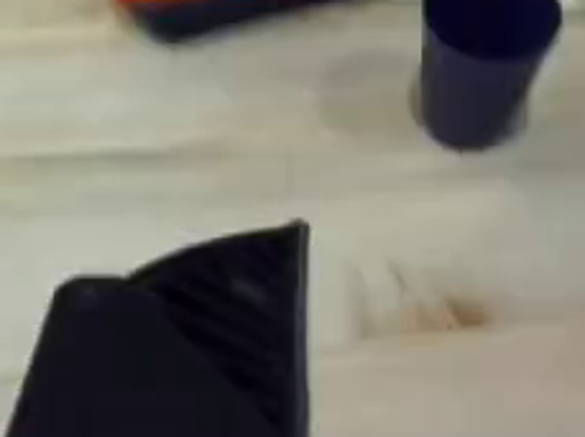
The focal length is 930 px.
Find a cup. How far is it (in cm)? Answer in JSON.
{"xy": [491, 14], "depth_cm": 54.4}
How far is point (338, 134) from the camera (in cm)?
58.0
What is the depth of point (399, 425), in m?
0.487
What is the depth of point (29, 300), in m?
0.523
